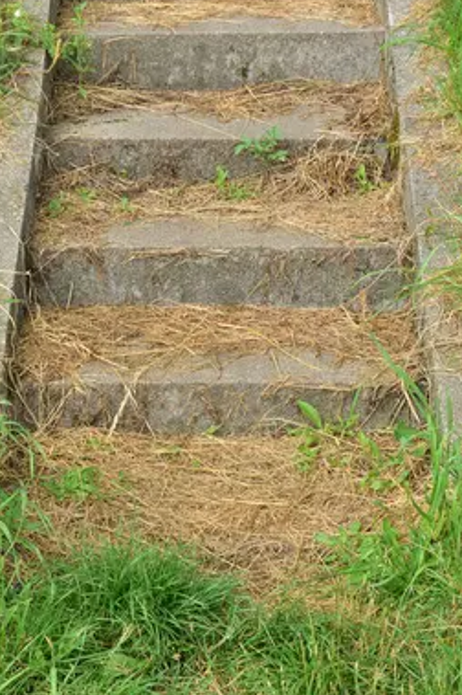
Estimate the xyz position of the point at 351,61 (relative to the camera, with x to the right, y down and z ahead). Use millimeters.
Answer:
(462, -1100, 5331)

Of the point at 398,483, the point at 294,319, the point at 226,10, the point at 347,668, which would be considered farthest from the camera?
the point at 226,10

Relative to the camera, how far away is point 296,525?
3772mm

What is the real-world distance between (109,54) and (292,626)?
283 centimetres

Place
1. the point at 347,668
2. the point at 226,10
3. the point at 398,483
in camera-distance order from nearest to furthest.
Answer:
1. the point at 347,668
2. the point at 398,483
3. the point at 226,10

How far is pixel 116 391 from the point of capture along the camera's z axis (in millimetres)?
4167

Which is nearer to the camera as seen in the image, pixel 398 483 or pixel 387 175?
pixel 398 483

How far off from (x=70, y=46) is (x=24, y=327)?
1.39 metres

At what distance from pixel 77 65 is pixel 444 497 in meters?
2.54

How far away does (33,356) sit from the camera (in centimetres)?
424

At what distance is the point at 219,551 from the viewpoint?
3688 millimetres

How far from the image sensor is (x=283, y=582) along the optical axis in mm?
3545

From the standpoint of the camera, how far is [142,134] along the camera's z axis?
4957 mm

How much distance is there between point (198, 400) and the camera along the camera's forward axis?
4178mm

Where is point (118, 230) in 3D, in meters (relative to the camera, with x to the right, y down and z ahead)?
(-0.38, -0.39, 4.65)

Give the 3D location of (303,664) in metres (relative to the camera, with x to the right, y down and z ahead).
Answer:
(0.16, 0.71, 3.07)

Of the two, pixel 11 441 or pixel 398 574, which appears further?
pixel 11 441

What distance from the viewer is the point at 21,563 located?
3441mm

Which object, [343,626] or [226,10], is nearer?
[343,626]

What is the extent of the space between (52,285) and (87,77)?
3.63 ft

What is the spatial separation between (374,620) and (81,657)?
2.28 ft

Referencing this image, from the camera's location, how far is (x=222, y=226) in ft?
15.3

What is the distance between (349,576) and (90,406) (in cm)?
110
